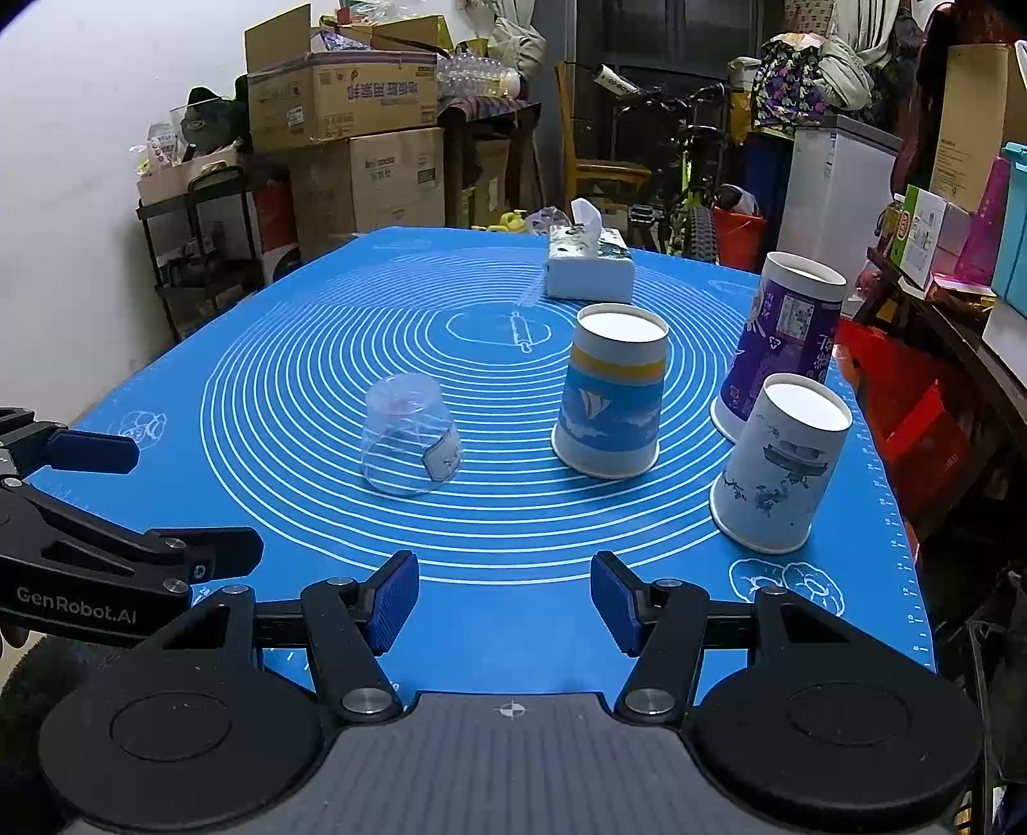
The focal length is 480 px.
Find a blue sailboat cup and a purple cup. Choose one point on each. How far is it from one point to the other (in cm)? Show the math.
Blue sailboat cup: pixel (610, 392), depth: about 25.4 cm
Purple cup: pixel (783, 334), depth: about 25.6 cm
Difference in the image plane: about 12.1 cm
Depth difference = 25.6 - 25.4 = 0.2 cm
Straight-line distance = sqrt(difference in the image plane^2 + depth difference^2) = sqrt(12.1^2 + 0.2^2) = 12.1 cm
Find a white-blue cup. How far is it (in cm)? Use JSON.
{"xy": [776, 462], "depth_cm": 21.0}
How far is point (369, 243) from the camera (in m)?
0.69
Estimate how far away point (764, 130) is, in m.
1.47
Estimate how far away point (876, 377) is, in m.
0.93
